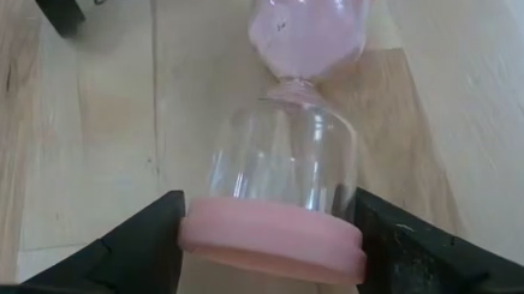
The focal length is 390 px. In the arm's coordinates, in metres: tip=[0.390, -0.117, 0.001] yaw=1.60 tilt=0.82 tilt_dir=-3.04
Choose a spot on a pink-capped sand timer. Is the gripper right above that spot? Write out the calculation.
Pink-capped sand timer: pixel (307, 77)
Going straight down, the gripper lands at: (266, 207)
Offset right in the picture: about 0.013 m
Offset up in the picture: about 0.034 m
Picture right, in the arm's axes = (cos(yaw), sin(yaw)) = (cos(1.60), sin(1.60)) = (-0.029, 1.000)
Picture up, in the arm's axes = (-sin(yaw), cos(yaw)) = (-1.000, -0.029)
Move = offset right * picture right + offset up * picture up = 0.013 * (-0.029, 1.000) + 0.034 * (-1.000, -0.029) = (-0.034, 0.012) m
Target = tip + move = (0.390, -0.117) + (-0.034, 0.012) = (0.356, -0.105) m
Distance to move = sqrt((-0.034)^2 + 0.012^2) = 0.036 m
Lined up (within 0.02 m)? 0.036 >= 0.02, so no
